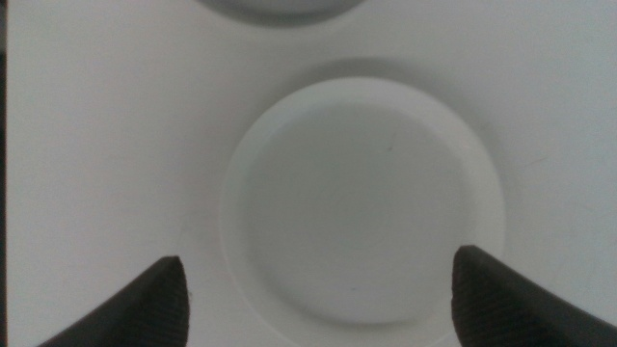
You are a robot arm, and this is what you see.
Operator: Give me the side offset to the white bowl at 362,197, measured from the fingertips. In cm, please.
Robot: right: 3.4cm
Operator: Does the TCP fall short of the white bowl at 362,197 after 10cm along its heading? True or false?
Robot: true
